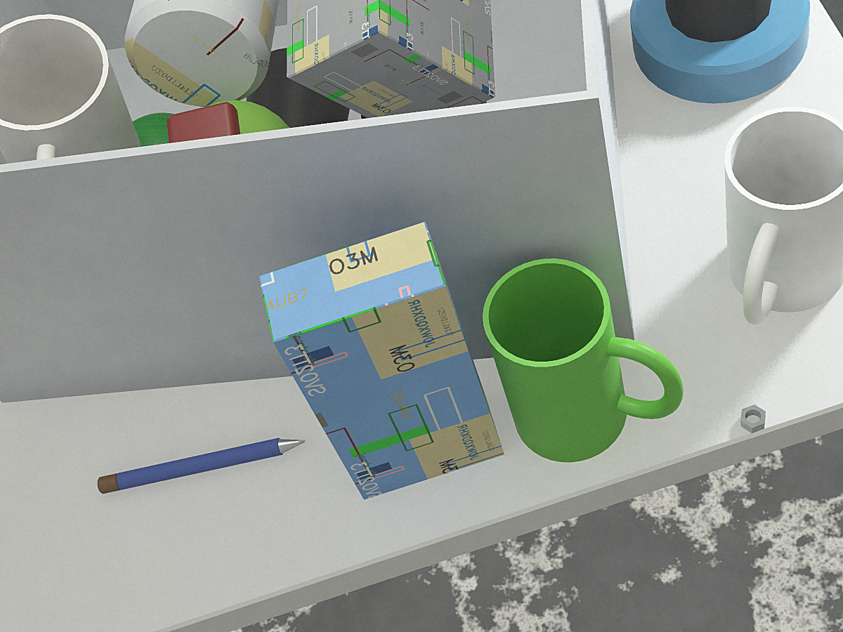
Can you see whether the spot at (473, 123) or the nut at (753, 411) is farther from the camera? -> the nut at (753, 411)
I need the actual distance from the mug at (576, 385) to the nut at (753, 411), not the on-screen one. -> 121 mm
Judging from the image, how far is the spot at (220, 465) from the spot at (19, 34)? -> 275 mm
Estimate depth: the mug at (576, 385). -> 697 mm
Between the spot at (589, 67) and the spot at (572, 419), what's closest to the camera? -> the spot at (589, 67)
